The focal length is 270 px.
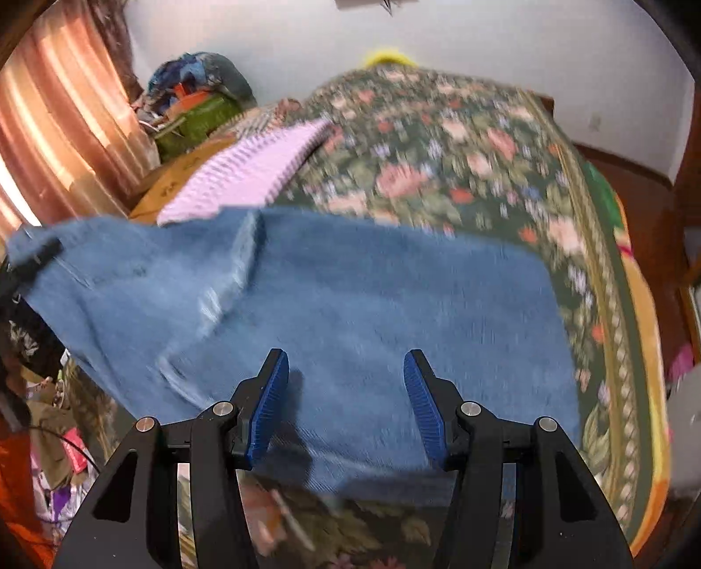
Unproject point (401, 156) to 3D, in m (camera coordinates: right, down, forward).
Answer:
(0.067, -0.168, 0.324)

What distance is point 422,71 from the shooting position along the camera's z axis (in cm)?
54.0

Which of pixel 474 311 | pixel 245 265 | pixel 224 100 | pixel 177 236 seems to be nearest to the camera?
pixel 474 311

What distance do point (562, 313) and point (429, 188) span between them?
20.2 cm

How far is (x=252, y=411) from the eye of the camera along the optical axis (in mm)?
74

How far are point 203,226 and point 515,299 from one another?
266mm

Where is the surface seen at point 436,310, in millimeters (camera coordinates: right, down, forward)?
(49, 15, 148)

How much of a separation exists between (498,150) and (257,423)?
40.0 cm

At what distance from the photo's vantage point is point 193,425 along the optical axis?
0.208 feet

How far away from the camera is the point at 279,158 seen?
380 millimetres

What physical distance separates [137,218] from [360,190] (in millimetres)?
781

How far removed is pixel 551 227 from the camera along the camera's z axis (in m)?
0.244

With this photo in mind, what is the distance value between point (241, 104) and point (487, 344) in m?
1.981

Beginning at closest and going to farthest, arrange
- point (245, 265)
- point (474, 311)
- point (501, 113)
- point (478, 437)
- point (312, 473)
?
point (478, 437)
point (312, 473)
point (474, 311)
point (245, 265)
point (501, 113)

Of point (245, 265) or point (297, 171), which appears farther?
point (297, 171)

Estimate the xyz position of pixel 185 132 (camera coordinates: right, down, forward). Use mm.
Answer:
(-969, -916, 1213)

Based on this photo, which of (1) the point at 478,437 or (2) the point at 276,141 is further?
(2) the point at 276,141

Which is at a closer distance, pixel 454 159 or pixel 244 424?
pixel 244 424

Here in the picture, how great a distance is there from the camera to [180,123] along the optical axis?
116.0 centimetres

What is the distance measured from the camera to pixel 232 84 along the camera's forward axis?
1.230m

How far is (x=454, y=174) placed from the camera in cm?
30.1

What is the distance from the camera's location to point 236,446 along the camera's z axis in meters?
0.063

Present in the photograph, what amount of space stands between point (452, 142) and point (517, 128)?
132mm
